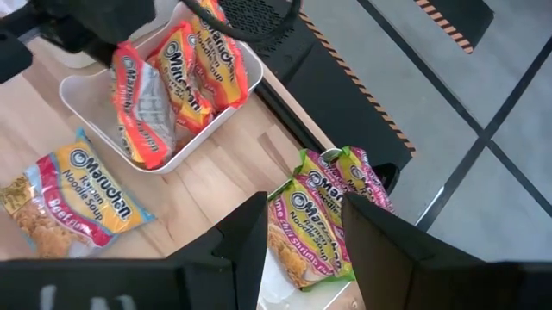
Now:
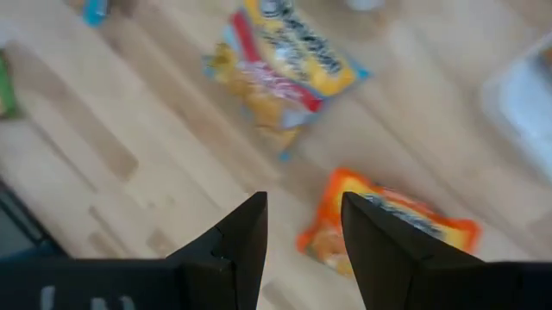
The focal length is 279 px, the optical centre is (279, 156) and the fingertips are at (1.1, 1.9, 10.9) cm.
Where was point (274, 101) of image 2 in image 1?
[63, 234]
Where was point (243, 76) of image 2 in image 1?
[36, 210]
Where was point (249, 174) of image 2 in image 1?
out of view
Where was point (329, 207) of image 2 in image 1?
out of view
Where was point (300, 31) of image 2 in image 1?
[101, 181]
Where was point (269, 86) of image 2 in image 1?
[61, 221]
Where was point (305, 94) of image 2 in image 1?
[96, 230]
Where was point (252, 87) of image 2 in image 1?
[42, 221]
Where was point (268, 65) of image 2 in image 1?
[65, 203]
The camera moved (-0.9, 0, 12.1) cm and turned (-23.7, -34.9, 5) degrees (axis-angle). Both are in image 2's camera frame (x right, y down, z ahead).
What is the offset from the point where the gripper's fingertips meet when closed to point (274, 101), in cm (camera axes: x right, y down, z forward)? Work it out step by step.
In image 1: (63, 234)
Lens distortion: small, but the shift is too small to rely on once the turn is undone
Depth ≈ 25.8 cm
Right of the camera = (x − centre x) × depth ÷ focal length = (274 − 279) × 25.8 ÷ 279 = -0.5 cm
Down from the camera = (y − centre y) × depth ÷ focal length = (101 − 156) × 25.8 ÷ 279 = -5.1 cm
Offset = (right, down, depth) − fingertips = (-0.5, -5.1, 25.8) − (1.1, 1.9, 10.9) = (-1.6, -7.0, 14.9) cm
Between the fingers? no
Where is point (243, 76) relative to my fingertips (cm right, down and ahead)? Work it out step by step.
In image 1: (36, 210)
Lens distortion: small, but the shift is too small to rely on once the turn is undone
Depth ≈ 26.1 cm
Right of the camera = (x − centre x) × depth ÷ focal length = (243 − 279) × 26.1 ÷ 279 = -3.4 cm
Down from the camera = (y − centre y) × depth ÷ focal length = (76 − 156) × 26.1 ÷ 279 = -7.5 cm
Offset = (right, down, depth) − fingertips = (-3.4, -7.5, 26.1) − (1.1, 1.9, 10.9) = (-4.5, -9.4, 15.2) cm
Between the fingers? no
